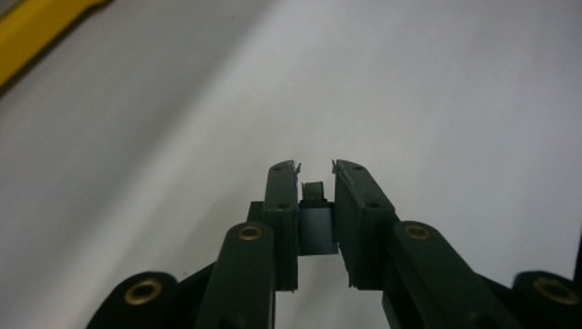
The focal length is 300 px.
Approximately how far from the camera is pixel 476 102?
0.522ft

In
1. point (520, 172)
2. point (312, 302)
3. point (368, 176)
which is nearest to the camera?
point (368, 176)

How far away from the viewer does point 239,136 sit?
15.2cm

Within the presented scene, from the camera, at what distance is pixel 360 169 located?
101 mm

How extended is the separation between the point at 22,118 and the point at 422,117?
211 mm

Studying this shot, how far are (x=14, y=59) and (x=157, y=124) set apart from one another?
0.081 meters

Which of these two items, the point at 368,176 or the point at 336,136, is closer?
the point at 368,176

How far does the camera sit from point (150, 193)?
141mm

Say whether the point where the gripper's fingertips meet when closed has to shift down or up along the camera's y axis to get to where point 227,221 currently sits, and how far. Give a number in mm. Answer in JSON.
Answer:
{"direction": "down", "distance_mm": 18}

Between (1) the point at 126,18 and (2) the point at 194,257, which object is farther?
(1) the point at 126,18

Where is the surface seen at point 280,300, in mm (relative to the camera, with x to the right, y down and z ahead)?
(-4, 56, 123)

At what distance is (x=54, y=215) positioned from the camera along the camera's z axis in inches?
5.40

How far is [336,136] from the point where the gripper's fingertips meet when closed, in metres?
0.046

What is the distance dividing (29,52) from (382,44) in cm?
19.4

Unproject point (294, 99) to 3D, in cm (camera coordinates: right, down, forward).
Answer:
(0.2, -3.5, 16.0)

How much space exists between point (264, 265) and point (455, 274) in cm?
3.7

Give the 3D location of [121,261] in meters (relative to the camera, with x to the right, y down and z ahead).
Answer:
(-0.074, 0.042, 0.130)

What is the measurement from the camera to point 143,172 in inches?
5.72

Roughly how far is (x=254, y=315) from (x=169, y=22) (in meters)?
0.187

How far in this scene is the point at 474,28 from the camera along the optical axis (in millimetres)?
178

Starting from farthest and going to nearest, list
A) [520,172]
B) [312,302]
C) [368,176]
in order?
[520,172]
[312,302]
[368,176]

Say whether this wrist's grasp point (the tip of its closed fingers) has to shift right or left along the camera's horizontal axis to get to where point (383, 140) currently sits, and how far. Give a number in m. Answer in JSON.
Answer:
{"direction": "right", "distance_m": 0.037}

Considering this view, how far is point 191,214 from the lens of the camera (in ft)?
0.451

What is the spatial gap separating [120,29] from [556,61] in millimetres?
257

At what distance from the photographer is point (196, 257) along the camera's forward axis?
13.0cm

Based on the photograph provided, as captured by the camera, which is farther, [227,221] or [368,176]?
[227,221]

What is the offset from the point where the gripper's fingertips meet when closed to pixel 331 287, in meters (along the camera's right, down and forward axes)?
(0.007, 0.044, 0.012)
